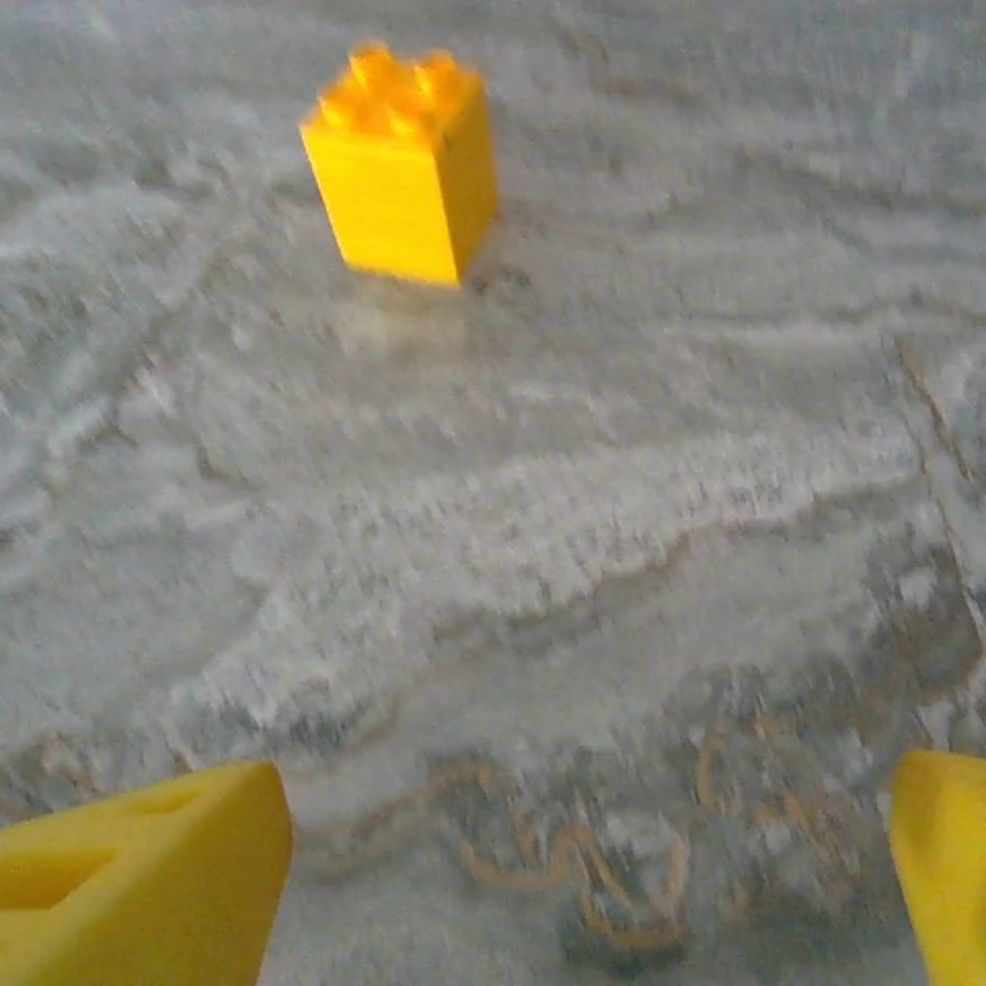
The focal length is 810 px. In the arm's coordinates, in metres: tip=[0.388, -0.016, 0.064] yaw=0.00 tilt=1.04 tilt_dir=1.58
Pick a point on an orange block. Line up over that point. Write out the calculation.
Orange block: at (399, 165)
Going straight down, the gripper lands at: (594, 868)
Offset right in the picture ≈ -0.040 m
Offset up in the picture ≈ 0.136 m
Picture right, in the arm's axes = (cos(yaw), sin(yaw)) = (cos(0.00), sin(0.00)) = (1.000, 0.000)
Picture up, in the arm's axes = (-sin(yaw), cos(yaw)) = (0.000, 1.000)
Move = offset right * picture right + offset up * picture up = -0.040 * (1.000, 0.000) + 0.136 * (0.000, 1.000) = (-0.040, 0.136) m
New position = tip + move = (0.388, -0.016) + (-0.040, 0.136) = (0.348, 0.120) m
Length of the move = sqrt((-0.040)^2 + 0.136^2) = 0.142 m
Lined up to begin with (within 0.02 m)? 0.142 >= 0.02, so no
